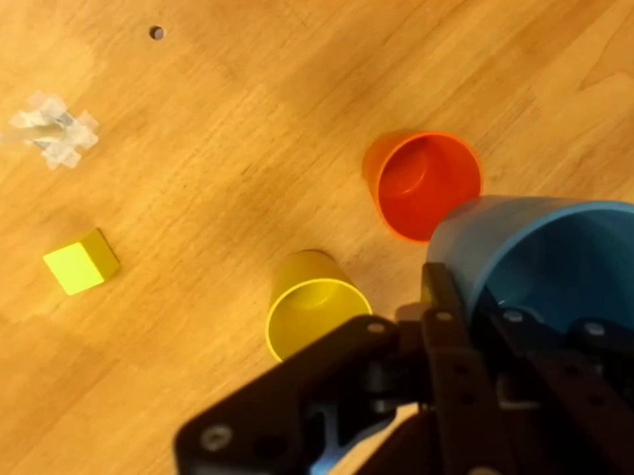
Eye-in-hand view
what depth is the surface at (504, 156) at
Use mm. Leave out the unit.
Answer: 408
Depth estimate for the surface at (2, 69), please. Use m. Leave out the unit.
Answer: 0.343
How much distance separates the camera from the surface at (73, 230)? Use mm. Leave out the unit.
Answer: 385
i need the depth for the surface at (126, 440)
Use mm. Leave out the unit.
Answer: 455
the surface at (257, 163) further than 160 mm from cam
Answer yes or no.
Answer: yes
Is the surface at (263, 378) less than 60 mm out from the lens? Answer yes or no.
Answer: no
